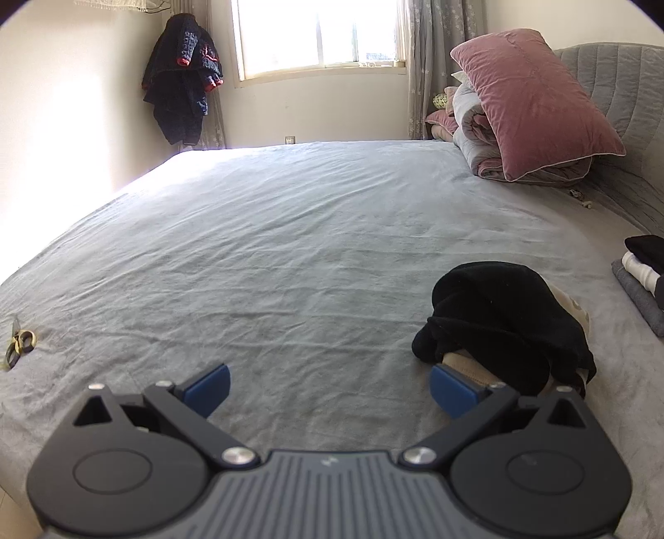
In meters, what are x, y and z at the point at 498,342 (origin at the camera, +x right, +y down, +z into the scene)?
(0.151, 0.045, 0.248)

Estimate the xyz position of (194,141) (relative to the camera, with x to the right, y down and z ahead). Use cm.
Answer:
(-108.5, -122.0, 211.3)

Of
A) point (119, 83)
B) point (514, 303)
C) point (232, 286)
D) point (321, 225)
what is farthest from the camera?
point (119, 83)

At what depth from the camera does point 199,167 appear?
4.085ft

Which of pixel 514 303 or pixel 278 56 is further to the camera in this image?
pixel 278 56

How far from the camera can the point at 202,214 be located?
0.763 m

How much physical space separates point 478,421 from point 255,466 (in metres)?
0.056

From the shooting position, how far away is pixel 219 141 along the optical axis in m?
2.380

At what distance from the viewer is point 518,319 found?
0.255 meters

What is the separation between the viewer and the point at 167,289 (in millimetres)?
491

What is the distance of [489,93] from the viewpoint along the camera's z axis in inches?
28.74

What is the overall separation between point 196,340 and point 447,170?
3.117 ft

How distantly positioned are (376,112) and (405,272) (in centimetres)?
223.4

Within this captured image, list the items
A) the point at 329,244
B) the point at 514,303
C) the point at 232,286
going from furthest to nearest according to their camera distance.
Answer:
1. the point at 329,244
2. the point at 232,286
3. the point at 514,303

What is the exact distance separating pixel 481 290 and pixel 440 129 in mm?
1974

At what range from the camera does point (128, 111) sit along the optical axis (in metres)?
1.666

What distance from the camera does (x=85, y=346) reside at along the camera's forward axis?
378 millimetres

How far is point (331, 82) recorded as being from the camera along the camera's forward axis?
2098 mm

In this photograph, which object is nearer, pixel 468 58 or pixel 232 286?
pixel 232 286

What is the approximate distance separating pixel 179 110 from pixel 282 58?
3.210 feet

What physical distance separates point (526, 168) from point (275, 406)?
0.891 meters

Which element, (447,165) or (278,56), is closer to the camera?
(447,165)

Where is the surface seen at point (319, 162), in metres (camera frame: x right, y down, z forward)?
(-0.038, -0.488, 1.094)
